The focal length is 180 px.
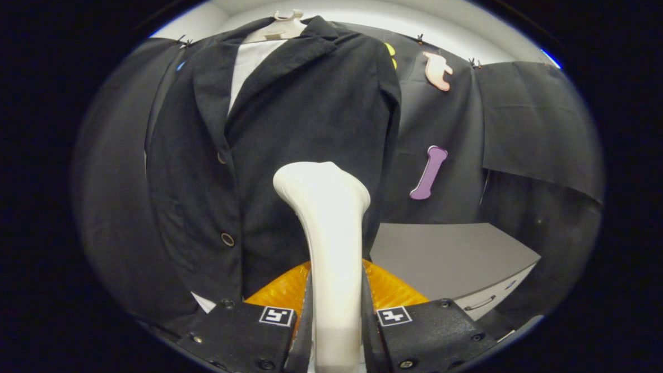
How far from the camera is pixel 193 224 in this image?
0.690ft

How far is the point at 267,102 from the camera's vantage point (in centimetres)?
19.4

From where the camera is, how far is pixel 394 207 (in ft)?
2.515

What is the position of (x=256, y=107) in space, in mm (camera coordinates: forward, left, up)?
(192, 91, 110)

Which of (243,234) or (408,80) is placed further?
(408,80)

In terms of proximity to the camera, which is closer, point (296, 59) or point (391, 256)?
point (296, 59)

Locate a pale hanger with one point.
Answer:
(282, 25)

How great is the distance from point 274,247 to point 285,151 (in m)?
0.142

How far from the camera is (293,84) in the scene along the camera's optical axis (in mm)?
195

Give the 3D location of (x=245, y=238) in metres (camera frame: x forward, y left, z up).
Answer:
(0.217, 0.116, -0.078)

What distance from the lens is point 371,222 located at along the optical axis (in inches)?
10.49

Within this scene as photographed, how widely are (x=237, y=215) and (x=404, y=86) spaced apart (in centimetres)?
78.7

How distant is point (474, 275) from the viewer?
0.780ft

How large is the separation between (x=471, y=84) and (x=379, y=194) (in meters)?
1.027

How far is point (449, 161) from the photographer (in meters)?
0.751

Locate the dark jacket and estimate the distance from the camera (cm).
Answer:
(291, 147), 21.1 cm

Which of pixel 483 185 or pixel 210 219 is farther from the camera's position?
pixel 483 185

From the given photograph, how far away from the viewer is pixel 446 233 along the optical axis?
1.410 ft

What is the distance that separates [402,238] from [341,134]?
1.055ft

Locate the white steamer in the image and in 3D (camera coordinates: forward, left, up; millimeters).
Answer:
[329, 254], at (113, 1, -51)
